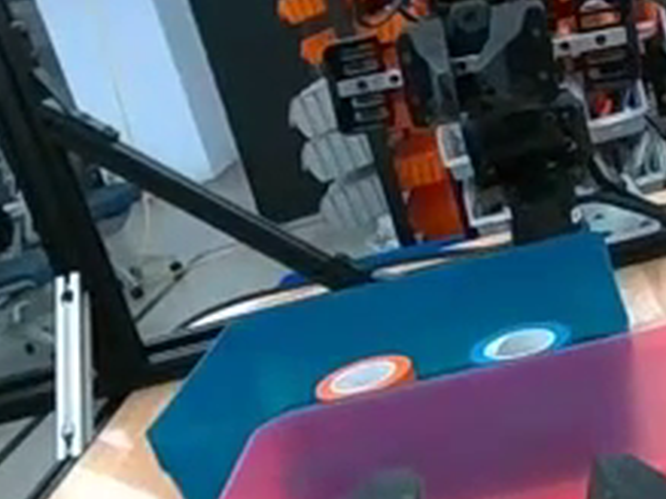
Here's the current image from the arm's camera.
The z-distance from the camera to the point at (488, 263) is 24.3 inches.
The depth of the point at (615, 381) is 17.3 inches.
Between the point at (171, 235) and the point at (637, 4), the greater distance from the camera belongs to the point at (171, 235).
